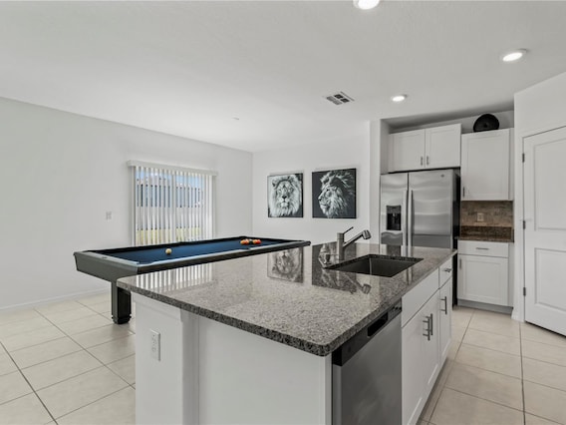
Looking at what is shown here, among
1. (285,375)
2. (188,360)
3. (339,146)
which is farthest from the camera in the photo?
(339,146)

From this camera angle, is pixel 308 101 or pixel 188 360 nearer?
pixel 188 360

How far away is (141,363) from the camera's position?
139cm

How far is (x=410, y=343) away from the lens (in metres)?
1.42

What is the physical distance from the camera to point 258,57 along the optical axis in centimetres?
254

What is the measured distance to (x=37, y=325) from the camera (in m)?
3.16

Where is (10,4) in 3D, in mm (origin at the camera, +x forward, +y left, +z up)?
(1929, 1750, 1335)

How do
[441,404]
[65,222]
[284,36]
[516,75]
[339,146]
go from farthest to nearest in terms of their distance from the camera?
[339,146], [65,222], [516,75], [284,36], [441,404]

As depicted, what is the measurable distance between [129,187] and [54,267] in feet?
4.77

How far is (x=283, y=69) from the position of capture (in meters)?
2.76

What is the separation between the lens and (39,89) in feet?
10.7

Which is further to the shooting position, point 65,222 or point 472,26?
point 65,222

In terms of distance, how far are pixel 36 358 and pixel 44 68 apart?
2.55m

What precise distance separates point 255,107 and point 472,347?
11.4ft

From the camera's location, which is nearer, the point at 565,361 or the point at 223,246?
the point at 565,361

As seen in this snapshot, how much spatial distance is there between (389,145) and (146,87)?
3.35 metres

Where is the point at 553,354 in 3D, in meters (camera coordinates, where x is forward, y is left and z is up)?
(2.50, -2.31, -1.21)

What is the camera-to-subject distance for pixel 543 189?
3007 millimetres

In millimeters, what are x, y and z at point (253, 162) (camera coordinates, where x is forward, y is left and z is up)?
(6830, 674, 1157)

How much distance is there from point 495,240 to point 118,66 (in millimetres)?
4495

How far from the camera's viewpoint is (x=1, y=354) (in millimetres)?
2535

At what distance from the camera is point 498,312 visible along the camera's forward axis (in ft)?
11.8

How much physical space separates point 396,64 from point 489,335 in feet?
9.05
